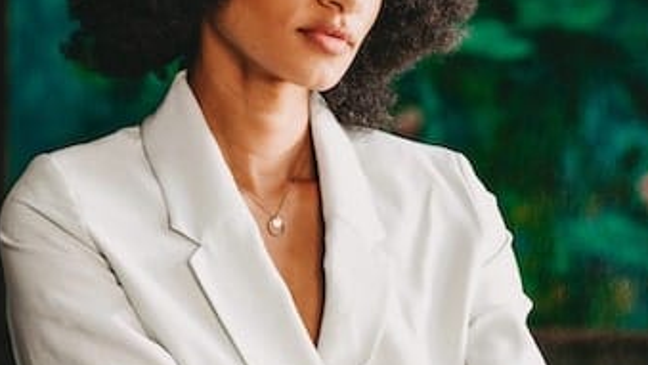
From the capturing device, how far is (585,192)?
10.2 feet

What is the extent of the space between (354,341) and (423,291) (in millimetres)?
106

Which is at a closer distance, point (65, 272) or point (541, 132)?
point (65, 272)

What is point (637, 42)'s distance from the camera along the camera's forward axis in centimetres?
310

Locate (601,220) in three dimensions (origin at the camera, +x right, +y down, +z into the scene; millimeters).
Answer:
(451, 62, 3103)

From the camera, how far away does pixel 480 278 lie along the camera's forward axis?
5.85 feet

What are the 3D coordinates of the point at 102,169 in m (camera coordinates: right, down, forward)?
(-0.19, -0.01, 1.68)

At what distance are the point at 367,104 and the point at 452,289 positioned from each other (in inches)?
11.4

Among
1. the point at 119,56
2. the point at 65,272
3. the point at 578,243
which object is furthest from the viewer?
the point at 578,243

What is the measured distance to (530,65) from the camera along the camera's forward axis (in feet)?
10.3

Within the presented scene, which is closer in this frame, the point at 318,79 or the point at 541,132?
the point at 318,79

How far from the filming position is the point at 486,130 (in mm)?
3140

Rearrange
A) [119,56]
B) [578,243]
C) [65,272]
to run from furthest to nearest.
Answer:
[578,243] > [119,56] > [65,272]

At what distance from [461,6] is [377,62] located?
0.37 feet

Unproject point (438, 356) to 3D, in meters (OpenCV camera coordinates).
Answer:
(0.10, 0.16, 1.73)

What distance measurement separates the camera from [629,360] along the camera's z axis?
10.2 feet

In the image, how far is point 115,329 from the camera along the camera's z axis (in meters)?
1.53

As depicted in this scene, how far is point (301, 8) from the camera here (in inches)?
66.9

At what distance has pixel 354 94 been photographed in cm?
198

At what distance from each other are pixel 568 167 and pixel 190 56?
4.32 feet

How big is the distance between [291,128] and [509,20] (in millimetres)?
1398

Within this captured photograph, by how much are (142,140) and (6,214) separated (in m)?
0.15

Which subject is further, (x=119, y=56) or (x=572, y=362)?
(x=572, y=362)
